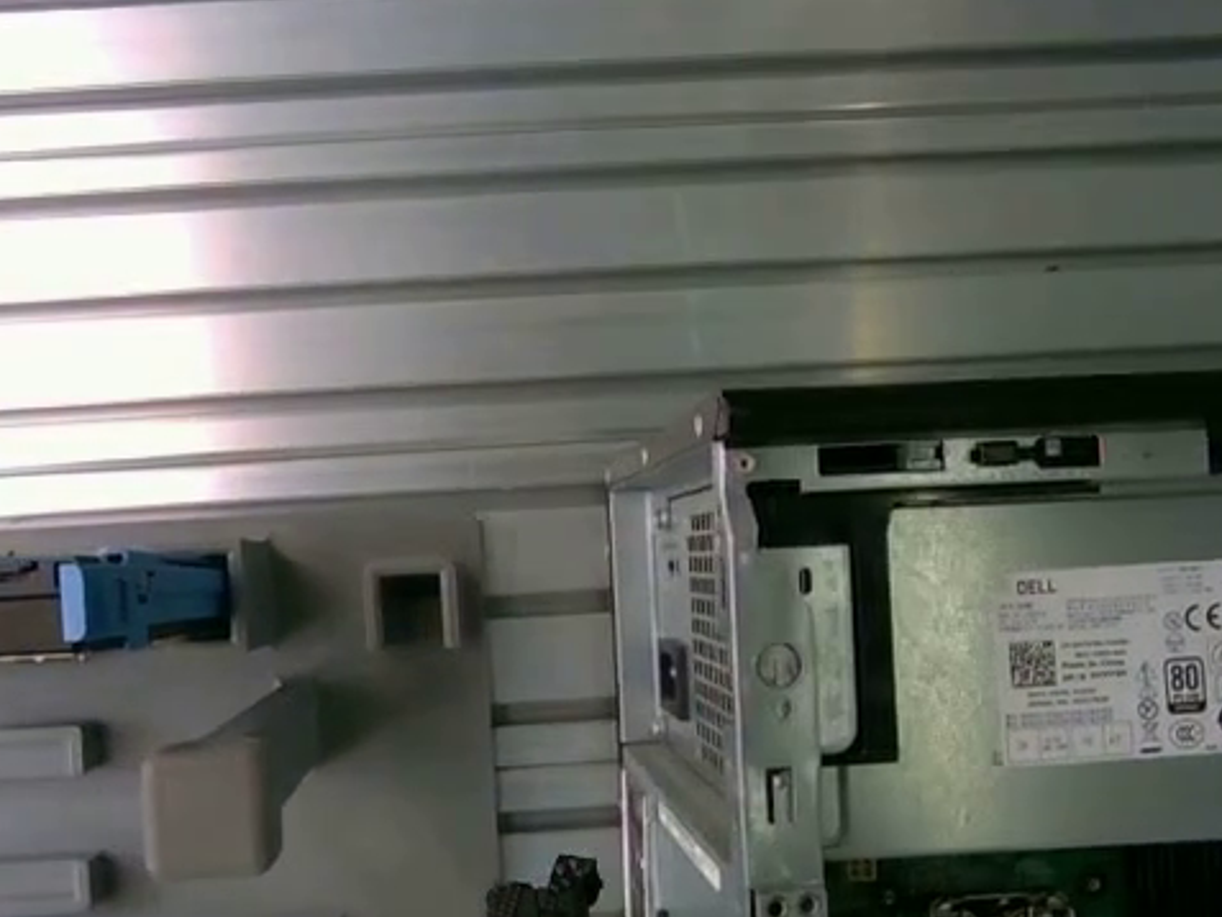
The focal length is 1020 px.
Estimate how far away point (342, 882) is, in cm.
36.5
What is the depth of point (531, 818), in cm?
37.3
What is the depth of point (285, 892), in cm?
36.3
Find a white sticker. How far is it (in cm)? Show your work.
Pixel: (1161, 659)
Edges: (1144, 567), (1153, 756)
Size in pixels = sqrt((1153 - 1144)**2 + (756 - 567)**2) = 189 px
Physical size ~ 4.2 cm
Depth = focal length * physical size / size in pixels = 1020 * 4.2 / 189 = 22.7 cm
